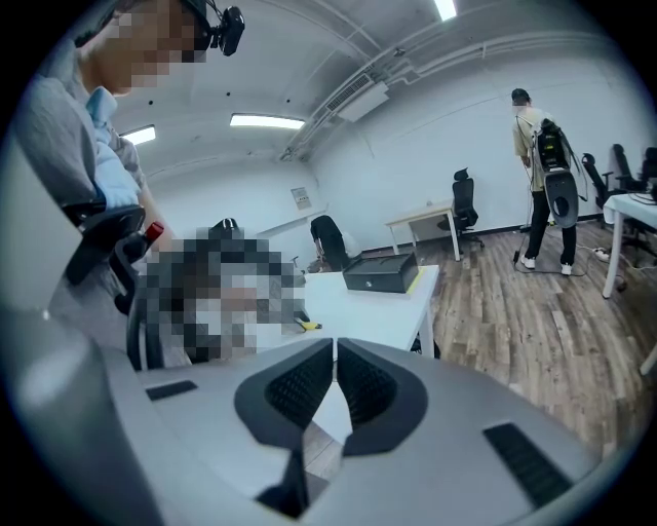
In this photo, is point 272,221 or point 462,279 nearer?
point 462,279

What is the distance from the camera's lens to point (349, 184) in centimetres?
329.2

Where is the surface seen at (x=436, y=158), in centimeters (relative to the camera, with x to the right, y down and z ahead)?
(168.5, -168.1, 203.2)

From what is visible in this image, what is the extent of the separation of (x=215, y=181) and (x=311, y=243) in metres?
2.38

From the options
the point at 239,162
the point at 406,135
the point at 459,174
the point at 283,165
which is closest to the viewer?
the point at 459,174

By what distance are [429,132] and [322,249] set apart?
266.6 centimetres

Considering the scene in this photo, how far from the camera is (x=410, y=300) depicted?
0.42 metres

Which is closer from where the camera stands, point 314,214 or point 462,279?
point 462,279

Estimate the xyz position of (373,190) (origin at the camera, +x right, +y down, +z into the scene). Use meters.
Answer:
(0.789, -1.444, 3.021)

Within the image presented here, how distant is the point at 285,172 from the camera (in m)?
3.26

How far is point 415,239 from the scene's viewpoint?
287.9 cm

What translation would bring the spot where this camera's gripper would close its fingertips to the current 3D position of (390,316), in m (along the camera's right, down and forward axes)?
(0.157, 0.100, 0.286)

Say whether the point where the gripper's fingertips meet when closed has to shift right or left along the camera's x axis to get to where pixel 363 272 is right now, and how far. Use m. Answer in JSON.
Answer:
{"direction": "right", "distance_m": 0.108}

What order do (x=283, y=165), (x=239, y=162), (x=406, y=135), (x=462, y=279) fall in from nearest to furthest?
(x=462, y=279) < (x=406, y=135) < (x=239, y=162) < (x=283, y=165)

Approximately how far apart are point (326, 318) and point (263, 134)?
3.42m

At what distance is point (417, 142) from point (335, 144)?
1.79 m

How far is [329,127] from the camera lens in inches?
112.26

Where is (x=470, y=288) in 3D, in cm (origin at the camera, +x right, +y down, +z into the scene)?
(132.8, 27.6, 122.6)

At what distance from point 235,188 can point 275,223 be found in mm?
1040

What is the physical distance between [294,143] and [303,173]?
826 mm

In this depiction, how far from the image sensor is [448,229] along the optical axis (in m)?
2.04

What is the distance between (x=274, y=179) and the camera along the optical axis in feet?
10.03

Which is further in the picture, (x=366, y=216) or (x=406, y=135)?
(x=366, y=216)

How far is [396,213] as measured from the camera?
291.8 cm

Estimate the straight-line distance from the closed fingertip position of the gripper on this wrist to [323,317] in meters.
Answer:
0.43

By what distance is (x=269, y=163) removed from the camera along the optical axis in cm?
298.2

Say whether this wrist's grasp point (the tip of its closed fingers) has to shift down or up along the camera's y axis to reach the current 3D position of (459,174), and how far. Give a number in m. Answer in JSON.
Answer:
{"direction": "up", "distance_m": 1.362}
